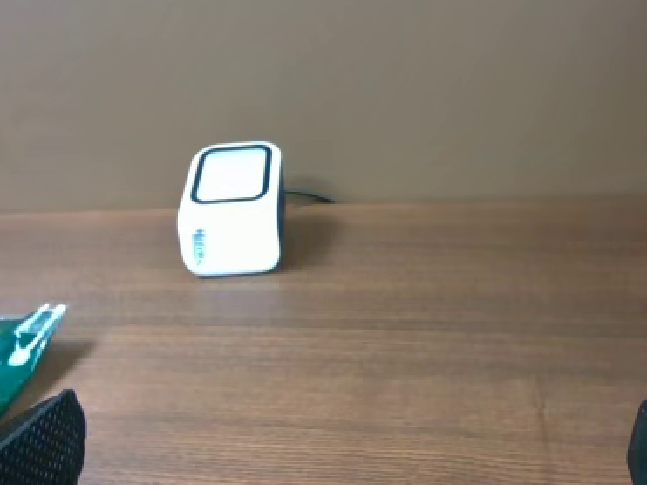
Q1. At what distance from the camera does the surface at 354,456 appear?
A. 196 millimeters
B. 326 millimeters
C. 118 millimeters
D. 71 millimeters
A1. B

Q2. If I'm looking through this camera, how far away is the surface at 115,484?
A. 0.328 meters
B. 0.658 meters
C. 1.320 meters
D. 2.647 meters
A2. A

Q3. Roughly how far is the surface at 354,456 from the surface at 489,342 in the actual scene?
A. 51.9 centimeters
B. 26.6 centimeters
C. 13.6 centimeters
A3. C

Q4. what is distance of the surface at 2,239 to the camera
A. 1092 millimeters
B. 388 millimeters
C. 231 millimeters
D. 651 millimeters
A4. D

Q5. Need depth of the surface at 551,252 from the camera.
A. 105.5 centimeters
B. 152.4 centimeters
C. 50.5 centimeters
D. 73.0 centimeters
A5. C

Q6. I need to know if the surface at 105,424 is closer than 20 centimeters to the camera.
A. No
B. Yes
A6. A

